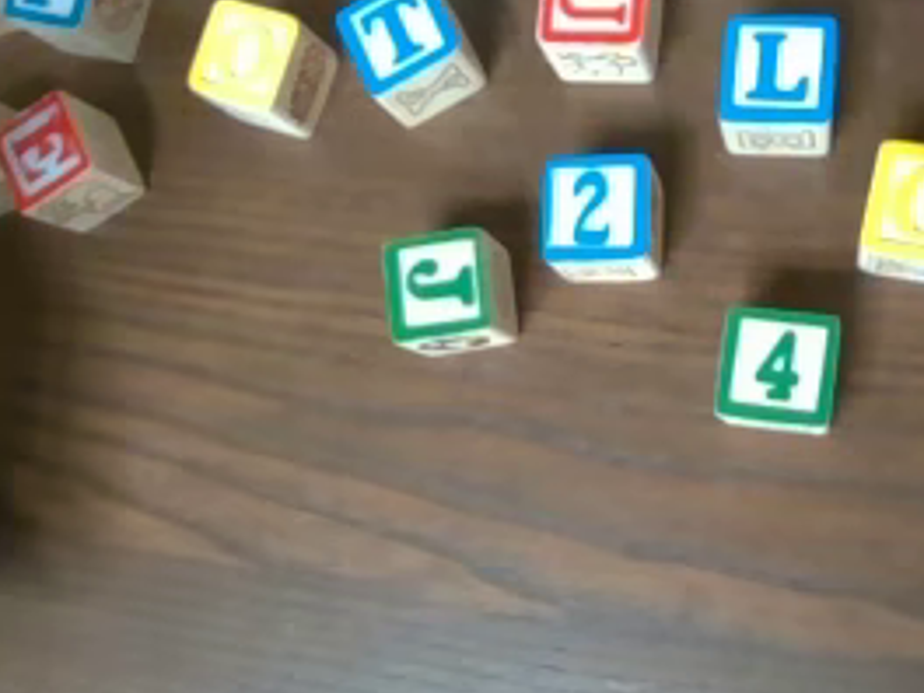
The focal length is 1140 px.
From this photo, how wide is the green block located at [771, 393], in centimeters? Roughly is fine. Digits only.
3
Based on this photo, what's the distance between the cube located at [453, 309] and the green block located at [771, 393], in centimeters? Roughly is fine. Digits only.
9
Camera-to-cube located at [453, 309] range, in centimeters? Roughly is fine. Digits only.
32
